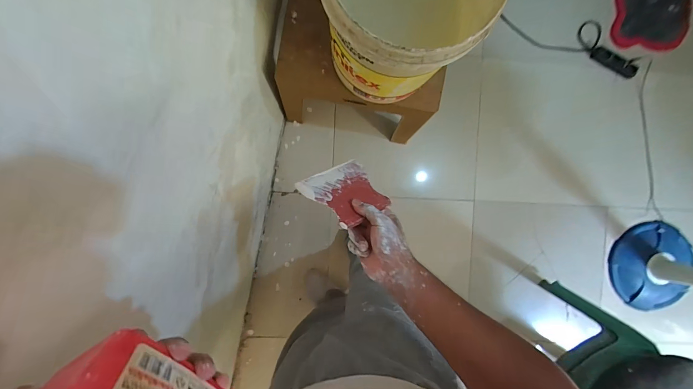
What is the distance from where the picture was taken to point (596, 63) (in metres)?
1.25

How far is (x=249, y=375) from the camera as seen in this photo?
1.28m

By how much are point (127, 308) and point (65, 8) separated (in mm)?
353

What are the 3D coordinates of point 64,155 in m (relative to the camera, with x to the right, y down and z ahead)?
(-0.250, -0.034, 0.278)

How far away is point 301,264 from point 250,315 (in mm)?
303

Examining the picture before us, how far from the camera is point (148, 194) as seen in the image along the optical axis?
417mm

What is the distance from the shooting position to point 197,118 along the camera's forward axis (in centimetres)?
52.4

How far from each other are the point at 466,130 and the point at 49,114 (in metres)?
1.38

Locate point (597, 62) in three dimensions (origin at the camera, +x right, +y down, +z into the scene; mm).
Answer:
(1011, -532, 1264)

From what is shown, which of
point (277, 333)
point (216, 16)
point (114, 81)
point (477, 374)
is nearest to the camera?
point (114, 81)

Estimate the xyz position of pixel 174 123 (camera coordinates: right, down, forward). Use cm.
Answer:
(-24.8, -10.2, 45.2)

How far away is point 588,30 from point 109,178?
166.2cm

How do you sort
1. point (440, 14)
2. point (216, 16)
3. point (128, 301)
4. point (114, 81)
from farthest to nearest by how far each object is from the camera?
point (440, 14) > point (216, 16) > point (128, 301) > point (114, 81)

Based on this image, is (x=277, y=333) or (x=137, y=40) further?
(x=277, y=333)

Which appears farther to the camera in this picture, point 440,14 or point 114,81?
point 440,14

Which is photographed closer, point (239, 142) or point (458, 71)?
point (239, 142)

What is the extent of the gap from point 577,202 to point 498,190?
296mm

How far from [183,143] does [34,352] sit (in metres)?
0.30

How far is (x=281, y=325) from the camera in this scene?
51.98 inches

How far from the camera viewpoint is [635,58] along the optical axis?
4.147 feet

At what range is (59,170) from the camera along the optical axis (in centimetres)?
27.6

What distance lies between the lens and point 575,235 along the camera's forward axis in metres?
1.36

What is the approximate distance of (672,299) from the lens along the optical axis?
1390 mm
